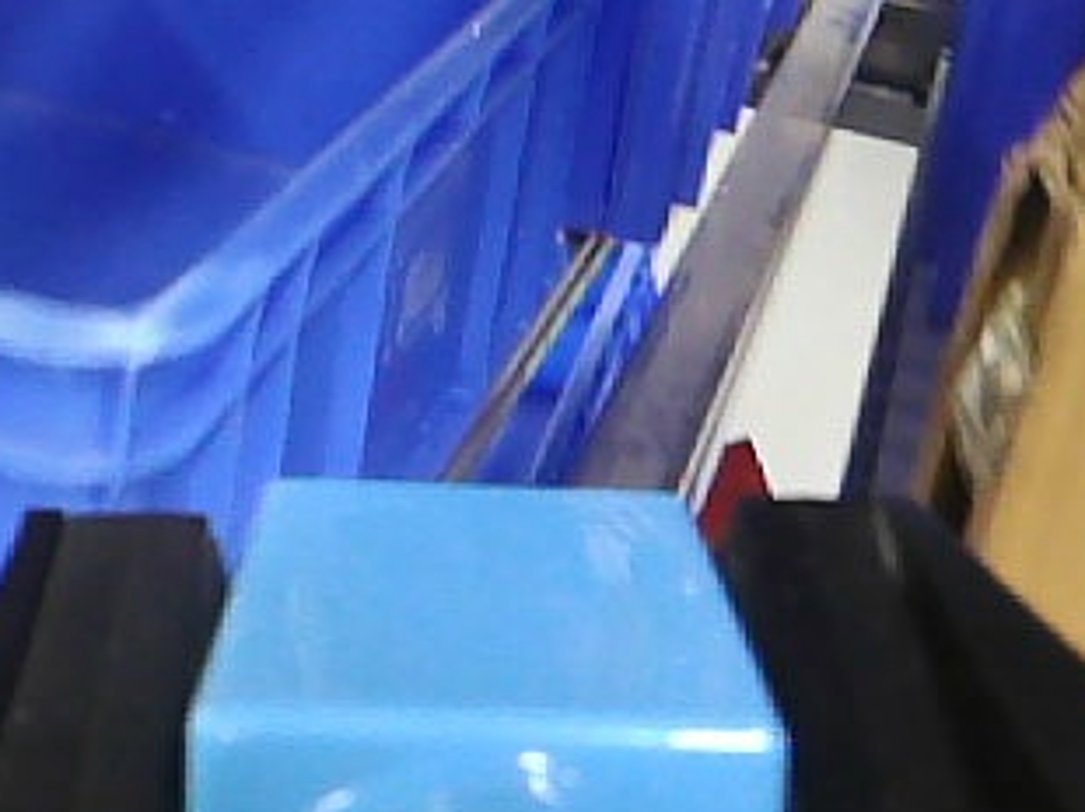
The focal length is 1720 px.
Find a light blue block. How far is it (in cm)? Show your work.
Pixel: (488, 694)
Edge pixels: (187, 769), (785, 769)
Span in the image = 785 - 187 = 598 px
True span: about 3.0 cm
Distance from the camera = focal length * true span / span in the image = 1720 * 3.0 / 598 = 8.6 cm
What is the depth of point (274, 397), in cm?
39.9
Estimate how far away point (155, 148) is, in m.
0.757
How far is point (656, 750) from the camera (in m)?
0.088
